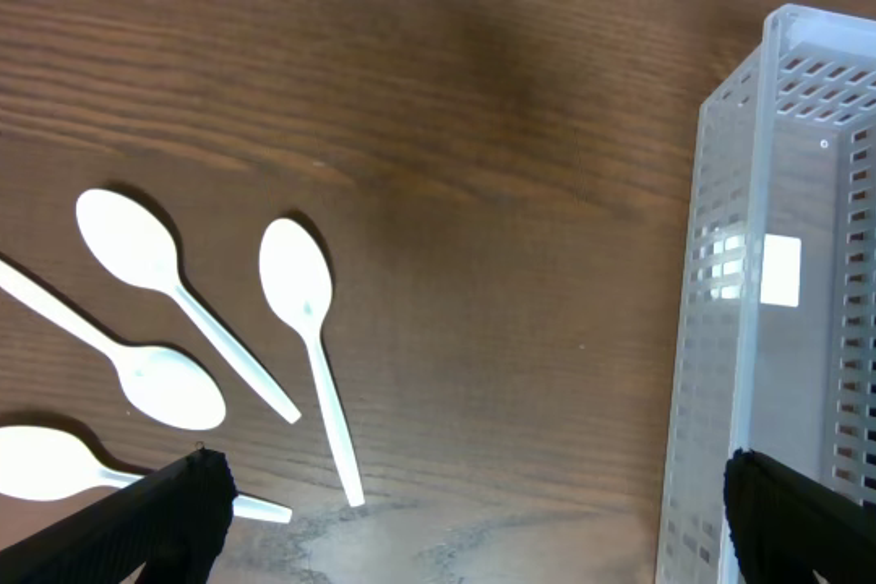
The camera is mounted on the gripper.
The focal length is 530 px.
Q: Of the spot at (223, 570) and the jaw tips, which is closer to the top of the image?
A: The jaw tips
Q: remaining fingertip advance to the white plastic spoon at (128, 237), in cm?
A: Around 20.6 cm
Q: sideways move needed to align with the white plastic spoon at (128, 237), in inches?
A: Left by 7.6 in
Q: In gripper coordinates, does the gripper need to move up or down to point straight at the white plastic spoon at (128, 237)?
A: Down
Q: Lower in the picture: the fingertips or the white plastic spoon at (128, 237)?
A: The fingertips
